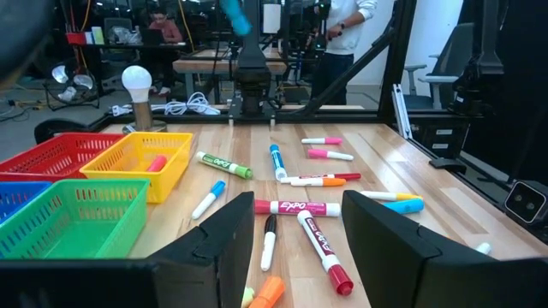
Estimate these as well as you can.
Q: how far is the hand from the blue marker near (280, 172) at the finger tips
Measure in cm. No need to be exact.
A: about 35 centimetres
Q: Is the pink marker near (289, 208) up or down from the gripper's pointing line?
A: down
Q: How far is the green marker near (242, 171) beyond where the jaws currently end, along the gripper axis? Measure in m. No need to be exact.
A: about 0.33 metres
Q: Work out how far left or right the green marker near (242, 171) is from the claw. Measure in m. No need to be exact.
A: 0.07 metres to the left
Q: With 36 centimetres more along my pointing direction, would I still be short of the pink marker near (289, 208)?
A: nope
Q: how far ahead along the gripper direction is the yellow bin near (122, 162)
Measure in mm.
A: about 328 millimetres
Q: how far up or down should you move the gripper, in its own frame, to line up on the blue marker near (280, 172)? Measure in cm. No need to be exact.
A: 13 centimetres down
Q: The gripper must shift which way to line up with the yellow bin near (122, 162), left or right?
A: left
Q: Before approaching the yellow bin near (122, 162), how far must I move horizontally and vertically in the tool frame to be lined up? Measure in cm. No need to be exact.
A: 26 centimetres to the left, 11 centimetres down
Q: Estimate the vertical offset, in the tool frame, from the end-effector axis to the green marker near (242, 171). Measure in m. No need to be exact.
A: 0.13 metres down
